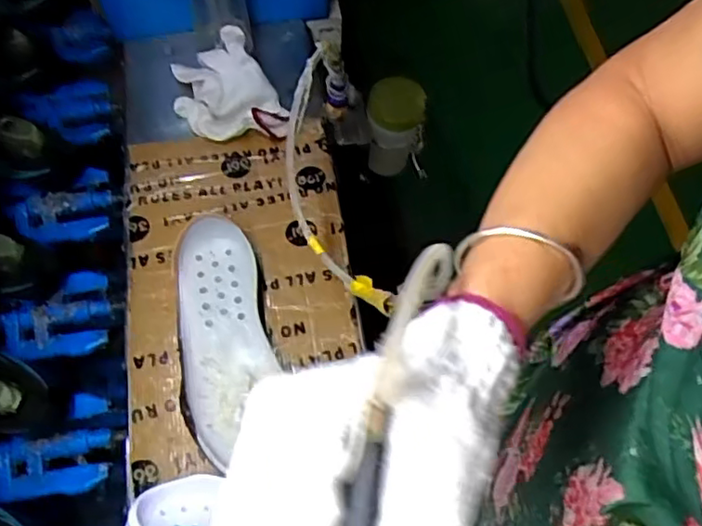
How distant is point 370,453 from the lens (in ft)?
0.649

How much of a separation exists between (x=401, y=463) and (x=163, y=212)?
525 mm

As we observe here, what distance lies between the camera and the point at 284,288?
64.6 centimetres

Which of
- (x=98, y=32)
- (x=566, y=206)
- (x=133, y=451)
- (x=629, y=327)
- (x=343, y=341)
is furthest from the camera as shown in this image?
(x=98, y=32)

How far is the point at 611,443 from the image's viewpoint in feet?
1.016

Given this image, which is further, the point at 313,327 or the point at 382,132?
the point at 382,132

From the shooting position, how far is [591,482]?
307 mm

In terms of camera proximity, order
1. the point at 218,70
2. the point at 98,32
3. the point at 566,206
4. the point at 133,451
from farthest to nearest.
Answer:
the point at 98,32 → the point at 218,70 → the point at 133,451 → the point at 566,206

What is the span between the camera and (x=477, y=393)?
0.764ft

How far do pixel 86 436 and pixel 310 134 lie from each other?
1.316ft

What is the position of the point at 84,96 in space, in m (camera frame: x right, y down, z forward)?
(-0.329, -0.205, 0.764)

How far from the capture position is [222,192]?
0.689 meters

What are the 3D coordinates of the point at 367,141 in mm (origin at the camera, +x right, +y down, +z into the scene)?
(21, -161, 835)

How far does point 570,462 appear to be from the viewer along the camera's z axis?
1.115 ft

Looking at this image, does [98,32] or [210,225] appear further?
[98,32]

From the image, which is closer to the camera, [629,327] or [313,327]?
[629,327]

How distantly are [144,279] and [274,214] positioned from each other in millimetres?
154

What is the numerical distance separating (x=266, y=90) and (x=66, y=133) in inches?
9.63

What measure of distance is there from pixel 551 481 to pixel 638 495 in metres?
0.071

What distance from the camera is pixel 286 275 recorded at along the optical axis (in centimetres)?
65.2

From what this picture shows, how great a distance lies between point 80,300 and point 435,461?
561mm

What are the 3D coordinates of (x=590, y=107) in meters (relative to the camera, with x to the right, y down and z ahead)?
(0.125, -0.082, 0.335)

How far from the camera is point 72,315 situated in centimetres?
63.9
